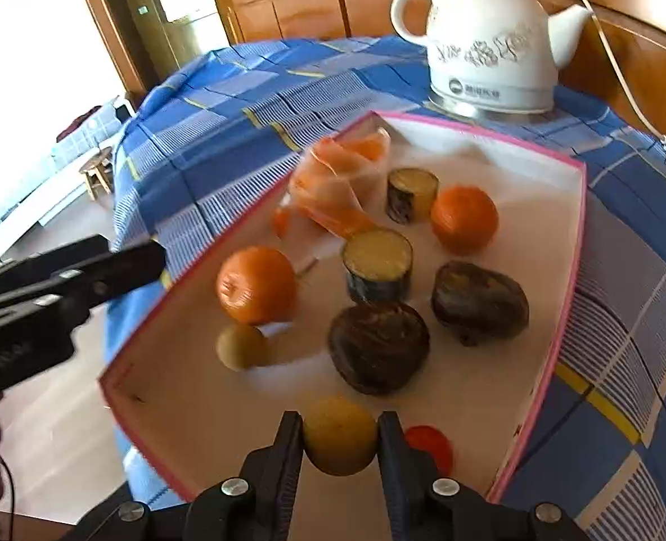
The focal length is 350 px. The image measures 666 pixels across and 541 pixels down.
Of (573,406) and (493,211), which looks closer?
(573,406)

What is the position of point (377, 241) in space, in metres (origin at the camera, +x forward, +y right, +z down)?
(0.174, 0.022, -0.015)

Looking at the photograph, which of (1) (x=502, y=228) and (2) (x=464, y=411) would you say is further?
(1) (x=502, y=228)

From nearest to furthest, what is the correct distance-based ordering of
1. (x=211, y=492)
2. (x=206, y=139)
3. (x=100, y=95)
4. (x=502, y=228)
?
(x=211, y=492) → (x=502, y=228) → (x=206, y=139) → (x=100, y=95)

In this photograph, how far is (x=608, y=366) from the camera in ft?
0.409

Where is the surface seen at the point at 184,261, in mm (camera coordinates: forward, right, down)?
(243, -110, -9)

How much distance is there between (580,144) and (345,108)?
0.849ft

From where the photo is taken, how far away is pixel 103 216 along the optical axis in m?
1.542

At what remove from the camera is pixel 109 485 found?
0.652 metres

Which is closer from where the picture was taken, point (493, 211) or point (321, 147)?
point (493, 211)

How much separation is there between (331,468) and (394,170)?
0.596 feet

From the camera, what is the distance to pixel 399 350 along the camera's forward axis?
136 millimetres

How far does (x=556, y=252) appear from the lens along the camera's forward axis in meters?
0.182

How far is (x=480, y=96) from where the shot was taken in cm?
30.4

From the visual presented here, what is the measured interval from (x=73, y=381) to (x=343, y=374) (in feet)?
3.968

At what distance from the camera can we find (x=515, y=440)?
105 millimetres

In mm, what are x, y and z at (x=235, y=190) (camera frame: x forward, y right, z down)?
(295, -86, -73)

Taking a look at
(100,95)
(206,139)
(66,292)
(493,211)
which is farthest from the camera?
(100,95)

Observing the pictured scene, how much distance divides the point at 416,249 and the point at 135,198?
293mm

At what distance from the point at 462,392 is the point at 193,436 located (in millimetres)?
133

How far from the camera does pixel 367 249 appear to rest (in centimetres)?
17.2

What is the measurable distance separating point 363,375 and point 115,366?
0.133 meters

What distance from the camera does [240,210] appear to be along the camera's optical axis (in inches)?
10.64
